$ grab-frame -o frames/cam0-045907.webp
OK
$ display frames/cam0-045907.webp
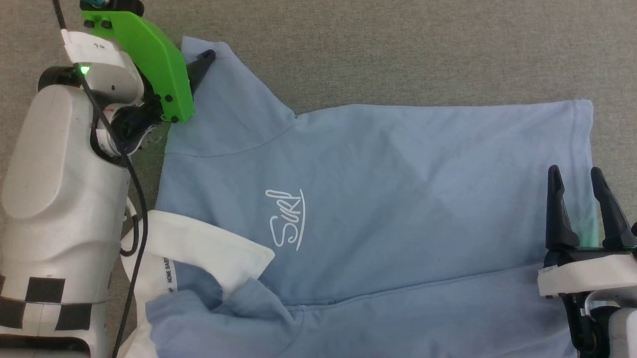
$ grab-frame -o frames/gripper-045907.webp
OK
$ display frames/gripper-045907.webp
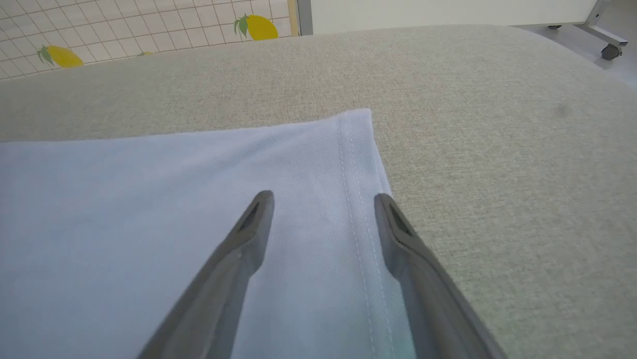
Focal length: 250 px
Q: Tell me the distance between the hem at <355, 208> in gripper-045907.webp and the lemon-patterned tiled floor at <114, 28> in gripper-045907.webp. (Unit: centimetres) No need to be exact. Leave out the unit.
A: 91
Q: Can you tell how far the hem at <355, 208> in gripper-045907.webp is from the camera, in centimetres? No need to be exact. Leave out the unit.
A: 12
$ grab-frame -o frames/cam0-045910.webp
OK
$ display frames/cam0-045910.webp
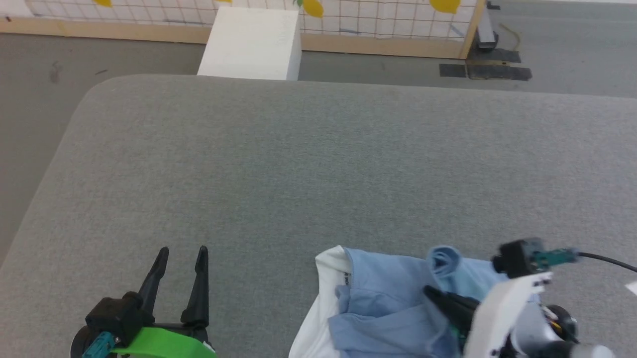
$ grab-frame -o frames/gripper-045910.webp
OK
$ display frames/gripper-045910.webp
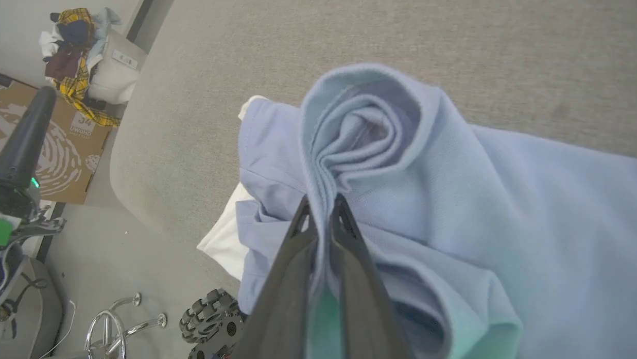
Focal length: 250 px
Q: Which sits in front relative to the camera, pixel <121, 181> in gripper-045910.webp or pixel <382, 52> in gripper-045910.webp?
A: pixel <382, 52> in gripper-045910.webp
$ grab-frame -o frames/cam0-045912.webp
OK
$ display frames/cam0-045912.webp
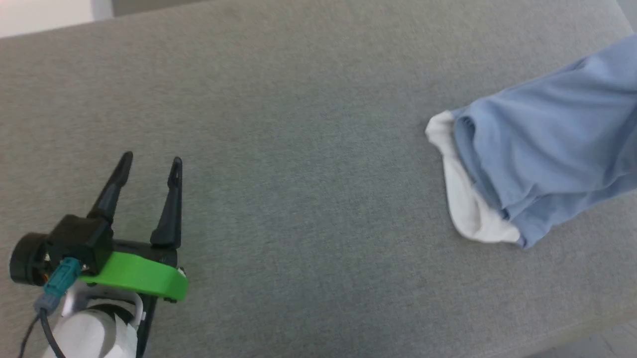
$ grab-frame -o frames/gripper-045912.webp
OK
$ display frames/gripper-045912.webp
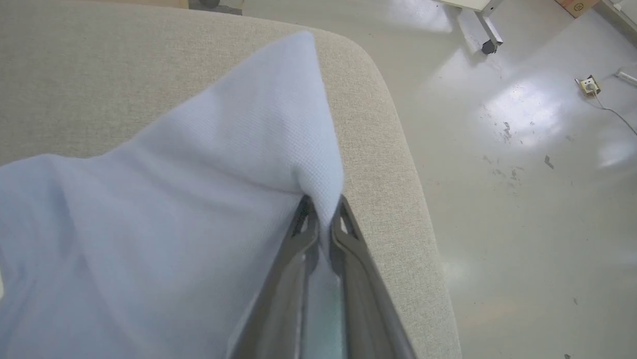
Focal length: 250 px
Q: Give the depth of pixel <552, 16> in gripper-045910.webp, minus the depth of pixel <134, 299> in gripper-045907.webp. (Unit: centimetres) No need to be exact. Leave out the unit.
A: 4
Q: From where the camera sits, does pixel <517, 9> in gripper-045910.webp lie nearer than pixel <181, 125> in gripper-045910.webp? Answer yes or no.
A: yes
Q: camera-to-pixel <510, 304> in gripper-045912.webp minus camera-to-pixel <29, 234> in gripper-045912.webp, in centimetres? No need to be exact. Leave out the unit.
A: 57
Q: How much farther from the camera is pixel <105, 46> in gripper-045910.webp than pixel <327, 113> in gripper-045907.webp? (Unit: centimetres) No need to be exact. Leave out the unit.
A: 81
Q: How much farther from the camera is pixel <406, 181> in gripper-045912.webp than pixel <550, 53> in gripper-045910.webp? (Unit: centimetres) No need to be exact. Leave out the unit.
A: 15
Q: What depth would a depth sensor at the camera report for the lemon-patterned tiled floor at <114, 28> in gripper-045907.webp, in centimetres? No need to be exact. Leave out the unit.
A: 66
